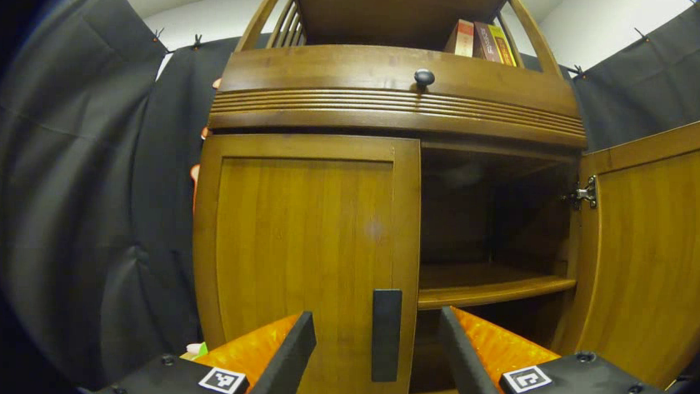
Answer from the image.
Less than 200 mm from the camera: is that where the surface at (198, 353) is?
no
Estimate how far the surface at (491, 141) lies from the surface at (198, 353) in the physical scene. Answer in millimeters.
~817 mm
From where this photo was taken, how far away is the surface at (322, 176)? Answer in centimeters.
~30.6 cm
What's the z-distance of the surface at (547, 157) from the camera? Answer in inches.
~12.2 in
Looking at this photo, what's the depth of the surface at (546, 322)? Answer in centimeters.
~33.8 cm
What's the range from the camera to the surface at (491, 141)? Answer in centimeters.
~31.2 cm
